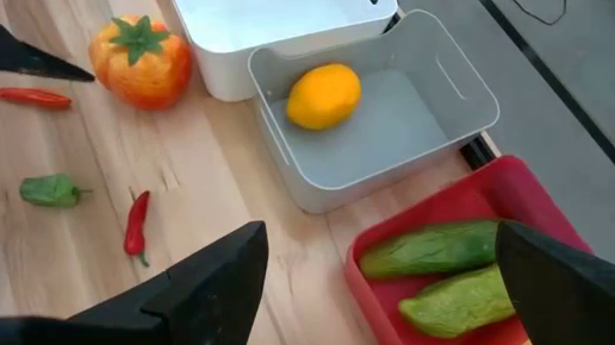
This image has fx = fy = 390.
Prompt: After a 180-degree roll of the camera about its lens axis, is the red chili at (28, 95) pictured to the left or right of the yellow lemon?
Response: Right.

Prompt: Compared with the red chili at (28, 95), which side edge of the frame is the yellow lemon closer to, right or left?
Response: Right.

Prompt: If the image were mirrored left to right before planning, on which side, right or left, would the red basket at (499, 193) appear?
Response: Left.

